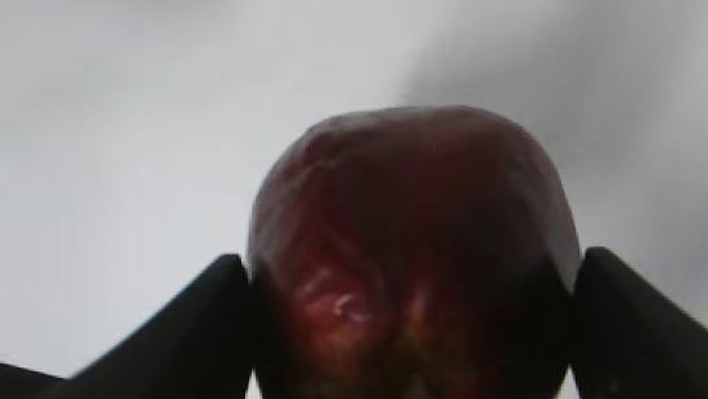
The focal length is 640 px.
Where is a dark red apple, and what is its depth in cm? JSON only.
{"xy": [414, 248], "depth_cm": 9.5}
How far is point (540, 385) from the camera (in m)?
0.10
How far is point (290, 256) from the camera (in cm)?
10.0
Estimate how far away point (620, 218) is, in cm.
26.6
